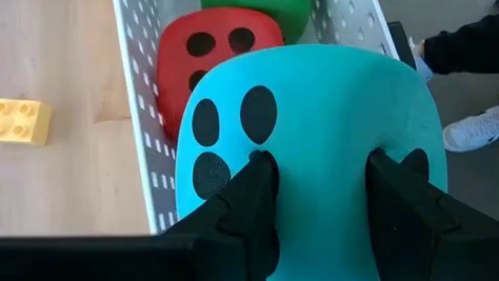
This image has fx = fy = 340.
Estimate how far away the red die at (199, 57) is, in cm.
21.5
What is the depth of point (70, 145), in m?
0.269
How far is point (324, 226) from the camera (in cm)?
8.7
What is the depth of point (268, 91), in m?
0.099
